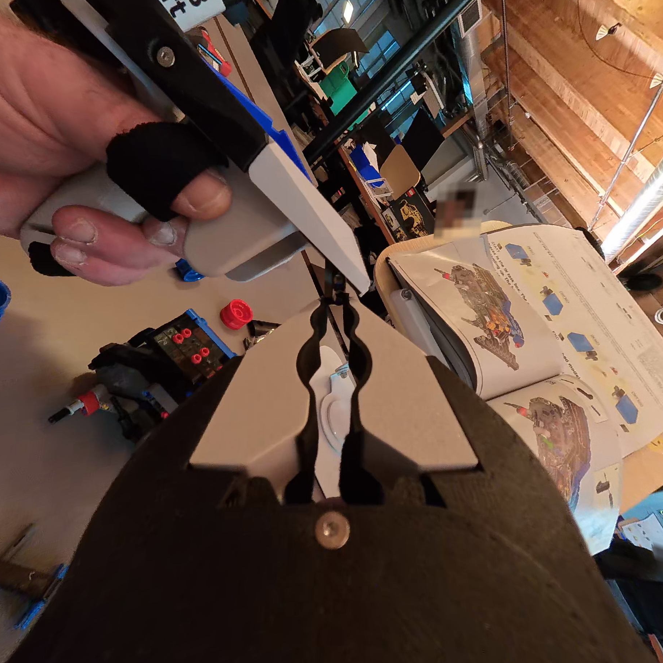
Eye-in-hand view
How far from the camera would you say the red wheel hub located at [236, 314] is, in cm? 33 cm.
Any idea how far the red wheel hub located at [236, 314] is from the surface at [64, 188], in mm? 207 mm.
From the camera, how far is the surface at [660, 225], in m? 3.39 m.
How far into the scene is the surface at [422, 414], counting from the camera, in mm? 75 mm.
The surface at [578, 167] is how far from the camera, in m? 4.54 m.
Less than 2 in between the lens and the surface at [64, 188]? No.
